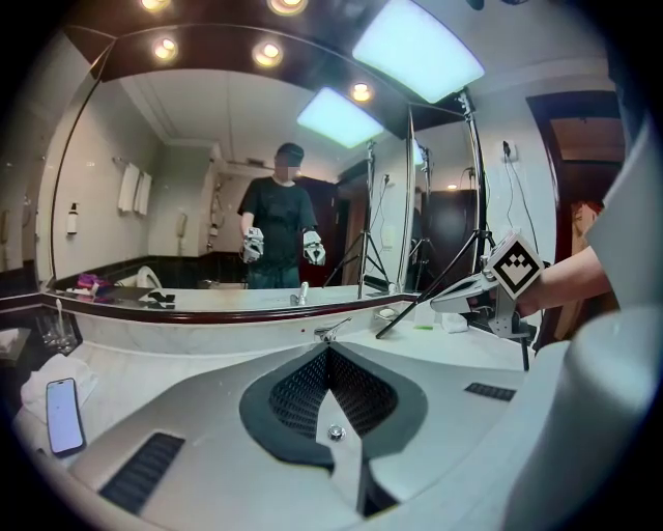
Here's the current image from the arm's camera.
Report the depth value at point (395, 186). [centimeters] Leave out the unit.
101.7
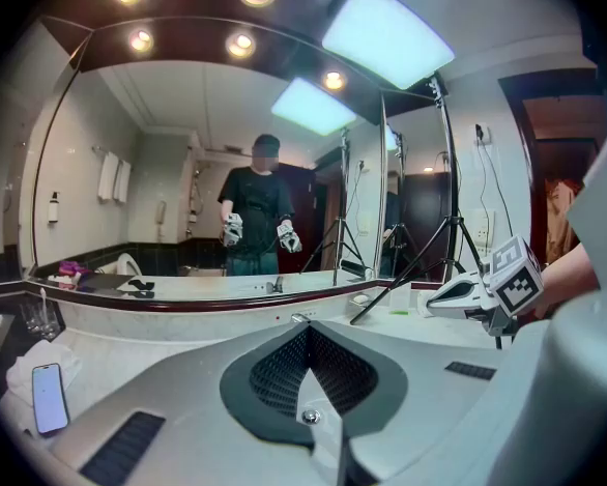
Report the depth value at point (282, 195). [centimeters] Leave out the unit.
110.0
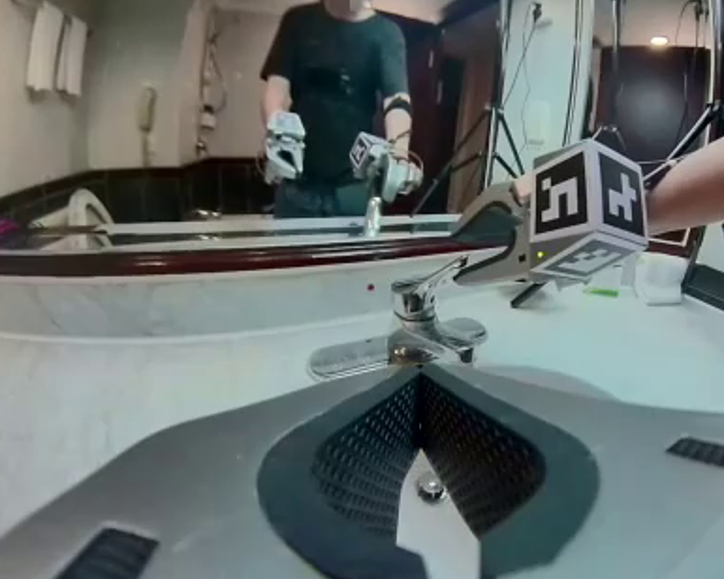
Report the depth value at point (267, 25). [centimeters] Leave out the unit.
148.5
